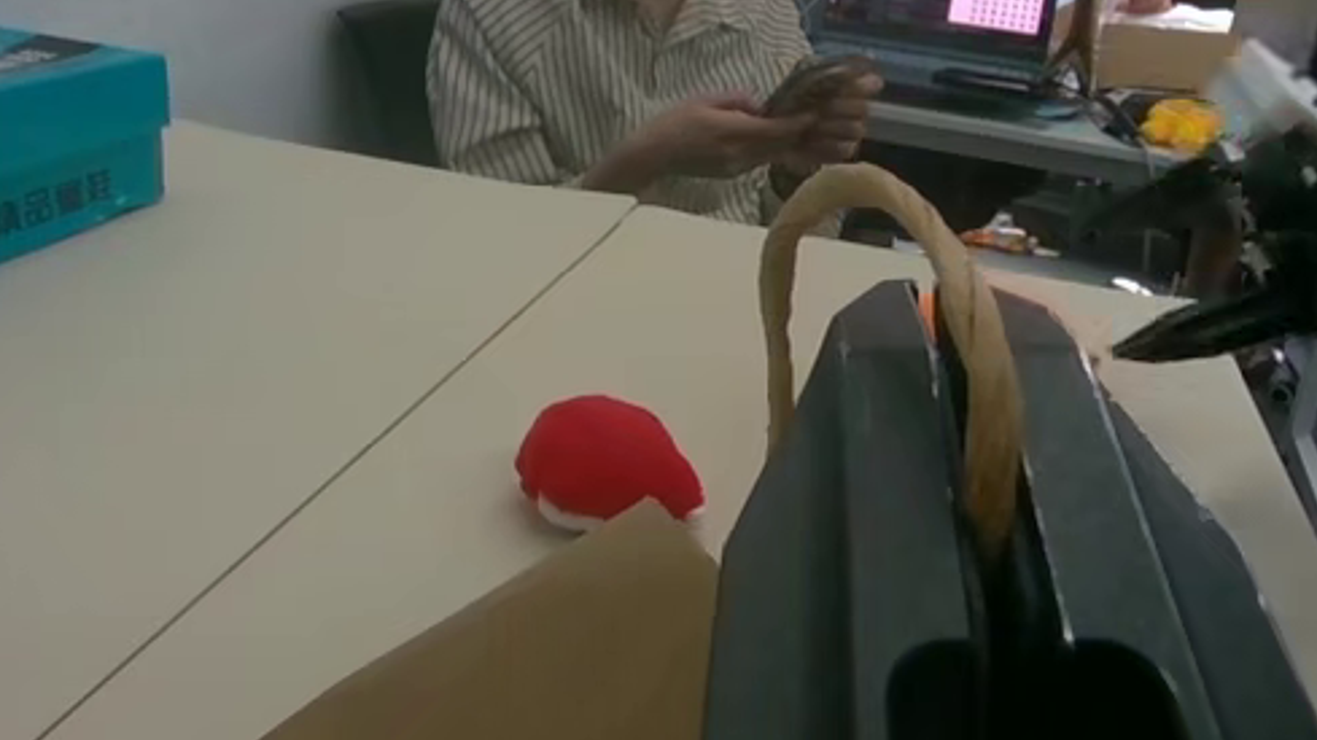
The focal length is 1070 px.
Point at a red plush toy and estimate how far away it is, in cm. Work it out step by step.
Pixel: (599, 456)
Endpoints: (519, 469), (679, 452)
Apparent size = sqrt((679 - 519)**2 + (469 - 452)**2) = 161 px
Actual size ~ 6.7 cm
Depth = focal length * actual size / apparent size = 1070 * 6.7 / 161 = 44.5 cm
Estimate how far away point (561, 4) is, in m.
0.958
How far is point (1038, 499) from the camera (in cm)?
6.3
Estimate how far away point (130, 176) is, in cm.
66.4
